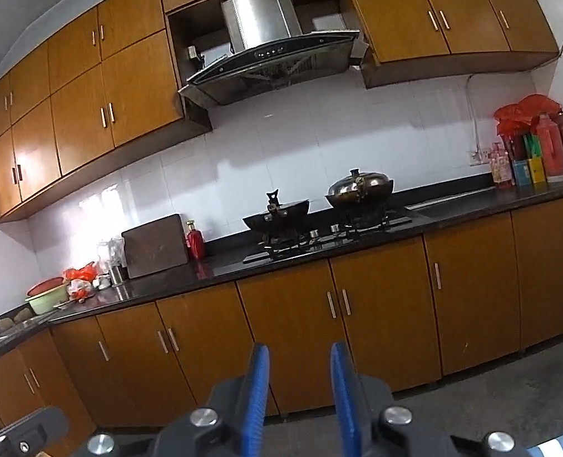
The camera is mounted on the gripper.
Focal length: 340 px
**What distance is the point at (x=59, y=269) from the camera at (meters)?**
2.081

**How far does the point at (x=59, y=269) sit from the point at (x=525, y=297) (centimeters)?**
281.8

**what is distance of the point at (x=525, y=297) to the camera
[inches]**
47.0

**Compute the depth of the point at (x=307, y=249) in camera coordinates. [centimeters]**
134.1

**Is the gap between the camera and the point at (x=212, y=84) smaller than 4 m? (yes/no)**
Yes

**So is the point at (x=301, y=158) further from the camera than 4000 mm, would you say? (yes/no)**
No

